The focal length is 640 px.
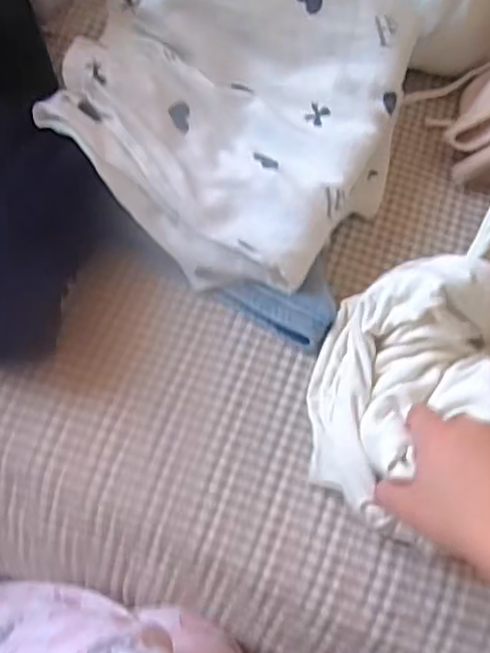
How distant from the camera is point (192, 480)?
44.2cm

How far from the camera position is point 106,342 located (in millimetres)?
491

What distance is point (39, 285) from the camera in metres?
0.493

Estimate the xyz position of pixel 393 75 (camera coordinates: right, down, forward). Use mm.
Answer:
(119, -199, 546)

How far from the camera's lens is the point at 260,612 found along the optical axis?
43.2cm

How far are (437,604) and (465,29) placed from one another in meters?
0.508

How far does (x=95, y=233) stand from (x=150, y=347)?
4.06 inches

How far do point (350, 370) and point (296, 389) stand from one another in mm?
47

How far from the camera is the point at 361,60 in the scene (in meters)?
0.541

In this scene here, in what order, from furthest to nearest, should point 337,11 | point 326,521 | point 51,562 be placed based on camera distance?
point 337,11
point 51,562
point 326,521

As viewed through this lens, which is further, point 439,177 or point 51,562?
point 439,177

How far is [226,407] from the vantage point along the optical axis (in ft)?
1.539

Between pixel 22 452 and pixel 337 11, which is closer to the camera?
pixel 22 452

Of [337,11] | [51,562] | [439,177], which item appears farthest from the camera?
[439,177]

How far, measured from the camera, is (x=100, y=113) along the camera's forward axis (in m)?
0.508

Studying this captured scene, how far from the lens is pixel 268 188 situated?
1.612 ft

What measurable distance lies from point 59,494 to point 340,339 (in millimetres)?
235

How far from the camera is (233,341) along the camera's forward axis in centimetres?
50.0

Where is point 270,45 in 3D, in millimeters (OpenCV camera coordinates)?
(20, -223, 544)

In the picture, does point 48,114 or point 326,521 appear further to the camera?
point 48,114

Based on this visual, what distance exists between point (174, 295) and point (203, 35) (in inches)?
8.19

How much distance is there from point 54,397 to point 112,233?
14.2cm

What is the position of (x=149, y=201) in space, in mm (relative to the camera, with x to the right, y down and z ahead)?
(-72, -93, 495)
